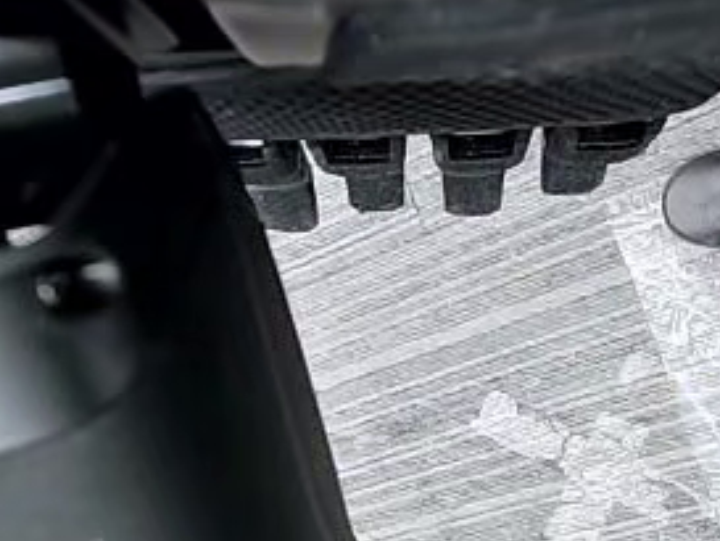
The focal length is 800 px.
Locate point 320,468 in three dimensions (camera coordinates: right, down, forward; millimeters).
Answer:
(-4, 20, 81)

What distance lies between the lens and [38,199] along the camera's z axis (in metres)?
0.062

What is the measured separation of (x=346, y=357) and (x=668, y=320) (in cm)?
27.9

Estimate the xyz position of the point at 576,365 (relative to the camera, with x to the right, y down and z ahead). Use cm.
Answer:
(17.9, 7.8, 64.6)

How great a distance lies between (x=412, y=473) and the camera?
0.711m

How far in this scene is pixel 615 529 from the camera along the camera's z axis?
0.648 m

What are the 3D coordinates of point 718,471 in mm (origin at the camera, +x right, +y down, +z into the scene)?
(288, 160, 611)

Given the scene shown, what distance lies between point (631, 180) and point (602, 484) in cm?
25.1

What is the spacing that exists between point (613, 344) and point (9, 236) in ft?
2.030

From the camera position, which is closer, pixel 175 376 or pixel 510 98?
pixel 175 376

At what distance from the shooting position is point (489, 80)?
84mm

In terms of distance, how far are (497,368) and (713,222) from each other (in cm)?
20.7

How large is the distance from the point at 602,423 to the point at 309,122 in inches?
23.82

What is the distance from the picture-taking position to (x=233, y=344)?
6.6 centimetres

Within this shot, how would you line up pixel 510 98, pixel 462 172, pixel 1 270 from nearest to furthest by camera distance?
pixel 1 270 → pixel 510 98 → pixel 462 172

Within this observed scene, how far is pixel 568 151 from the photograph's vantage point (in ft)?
0.379

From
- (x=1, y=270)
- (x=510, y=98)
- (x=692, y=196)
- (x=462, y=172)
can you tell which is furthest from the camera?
(x=692, y=196)

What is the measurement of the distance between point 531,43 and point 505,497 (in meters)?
0.665

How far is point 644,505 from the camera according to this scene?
637 millimetres

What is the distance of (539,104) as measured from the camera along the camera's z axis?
3.54 inches

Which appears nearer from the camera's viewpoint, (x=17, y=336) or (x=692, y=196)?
(x=17, y=336)

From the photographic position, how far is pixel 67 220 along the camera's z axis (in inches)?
2.22
